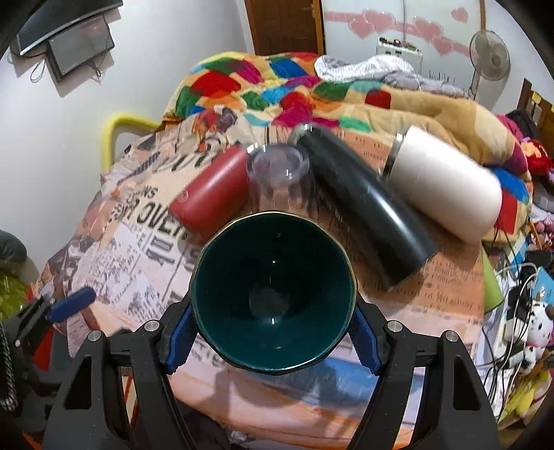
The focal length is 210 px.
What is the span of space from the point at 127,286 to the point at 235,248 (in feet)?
0.71

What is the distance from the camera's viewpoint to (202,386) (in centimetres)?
15.6

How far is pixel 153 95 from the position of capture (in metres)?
1.13

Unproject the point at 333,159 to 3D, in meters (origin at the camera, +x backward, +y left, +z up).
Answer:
(-0.194, -0.061, 0.068)

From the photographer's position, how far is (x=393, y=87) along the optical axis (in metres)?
0.48

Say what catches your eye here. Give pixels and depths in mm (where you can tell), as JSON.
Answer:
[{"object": "white flask", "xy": [443, 190], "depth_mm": 152}, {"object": "colourful blanket", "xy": [277, 90], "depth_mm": 641}, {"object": "black flask", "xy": [367, 215], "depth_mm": 161}, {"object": "red flask", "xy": [211, 193], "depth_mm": 205}, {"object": "upside-down clear glass", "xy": [277, 180]}, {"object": "dark green cup", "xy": [273, 290], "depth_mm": 138}]

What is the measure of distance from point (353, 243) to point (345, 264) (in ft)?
0.40

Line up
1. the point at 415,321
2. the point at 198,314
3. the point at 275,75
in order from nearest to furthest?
the point at 198,314 → the point at 415,321 → the point at 275,75

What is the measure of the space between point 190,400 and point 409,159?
0.32 metres

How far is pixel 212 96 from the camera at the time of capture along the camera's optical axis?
55.2 centimetres

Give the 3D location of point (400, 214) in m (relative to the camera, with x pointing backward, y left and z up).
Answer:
(-0.148, -0.104, 0.012)

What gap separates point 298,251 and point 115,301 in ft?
0.85

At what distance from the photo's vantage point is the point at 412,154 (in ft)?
0.54

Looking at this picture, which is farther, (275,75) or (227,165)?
(275,75)

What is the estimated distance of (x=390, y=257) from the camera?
14.4 cm

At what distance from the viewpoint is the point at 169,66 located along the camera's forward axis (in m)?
1.14

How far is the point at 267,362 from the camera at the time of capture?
0.08 meters

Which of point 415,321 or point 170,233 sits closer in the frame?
point 415,321
